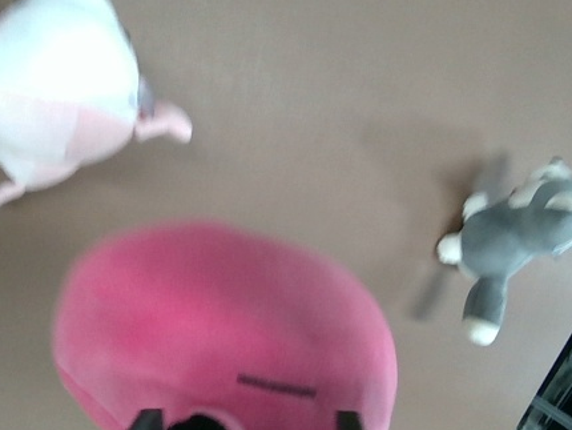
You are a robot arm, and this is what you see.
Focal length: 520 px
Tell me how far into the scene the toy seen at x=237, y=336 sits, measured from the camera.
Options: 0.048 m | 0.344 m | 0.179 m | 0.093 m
0.179 m
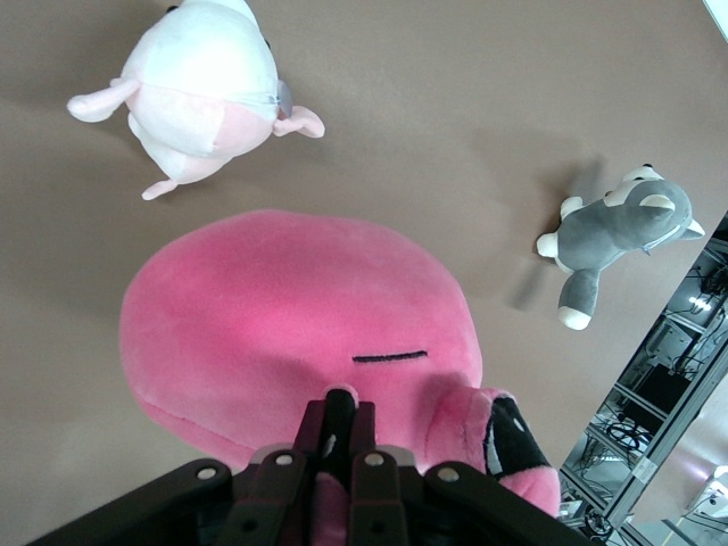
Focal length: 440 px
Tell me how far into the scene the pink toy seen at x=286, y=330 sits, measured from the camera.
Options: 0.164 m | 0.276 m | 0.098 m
0.164 m
